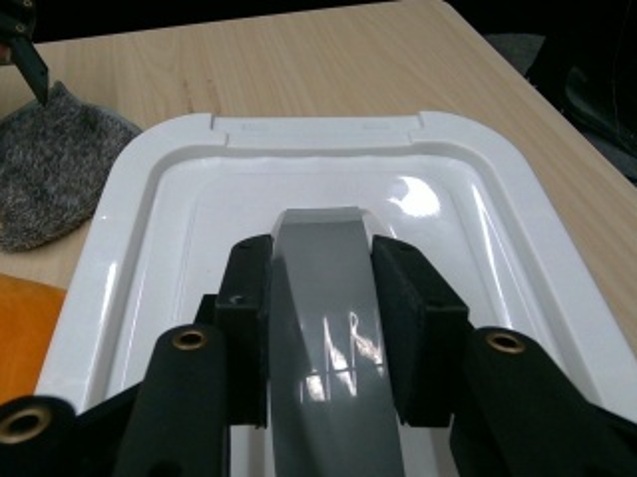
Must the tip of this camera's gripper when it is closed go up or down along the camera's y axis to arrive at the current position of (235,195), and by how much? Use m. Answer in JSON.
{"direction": "up", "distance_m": 0.023}

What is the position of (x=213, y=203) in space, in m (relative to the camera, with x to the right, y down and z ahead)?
(-0.041, -0.014, 0.165)

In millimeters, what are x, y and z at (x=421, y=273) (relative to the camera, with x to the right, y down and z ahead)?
(19, 7, 84)

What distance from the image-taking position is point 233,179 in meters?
0.172

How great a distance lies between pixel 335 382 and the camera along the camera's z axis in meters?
0.080

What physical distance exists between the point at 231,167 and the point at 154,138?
34 millimetres

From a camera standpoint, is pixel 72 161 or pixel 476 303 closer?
pixel 476 303

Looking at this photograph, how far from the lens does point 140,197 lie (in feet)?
0.490

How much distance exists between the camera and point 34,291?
192mm

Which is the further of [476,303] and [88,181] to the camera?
[88,181]

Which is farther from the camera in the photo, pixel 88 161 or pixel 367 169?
pixel 88 161

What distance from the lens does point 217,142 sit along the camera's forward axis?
0.568 feet

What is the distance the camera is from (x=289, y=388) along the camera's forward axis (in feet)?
0.260

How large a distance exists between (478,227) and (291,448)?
0.124m

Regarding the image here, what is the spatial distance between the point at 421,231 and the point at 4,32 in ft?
0.988

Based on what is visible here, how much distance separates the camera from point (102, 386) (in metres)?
0.097

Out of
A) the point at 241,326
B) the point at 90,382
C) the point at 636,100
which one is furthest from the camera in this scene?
the point at 636,100

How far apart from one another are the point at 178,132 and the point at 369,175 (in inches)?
3.19

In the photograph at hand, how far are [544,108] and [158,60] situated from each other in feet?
1.280

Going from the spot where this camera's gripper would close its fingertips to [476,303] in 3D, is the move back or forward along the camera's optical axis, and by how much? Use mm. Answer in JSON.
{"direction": "forward", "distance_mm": 33}

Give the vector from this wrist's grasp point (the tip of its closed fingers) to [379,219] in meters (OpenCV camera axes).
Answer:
(0.025, -0.014, 0.057)

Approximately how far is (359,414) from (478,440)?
1.9 centimetres

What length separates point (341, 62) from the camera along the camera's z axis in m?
0.461

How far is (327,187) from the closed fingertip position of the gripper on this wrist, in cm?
6.8

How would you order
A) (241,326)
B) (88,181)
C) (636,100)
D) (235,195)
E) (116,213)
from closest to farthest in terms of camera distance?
(241,326)
(116,213)
(235,195)
(88,181)
(636,100)

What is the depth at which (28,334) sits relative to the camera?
0.559 feet

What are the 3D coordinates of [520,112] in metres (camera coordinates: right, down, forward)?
(0.190, -0.120, 0.429)
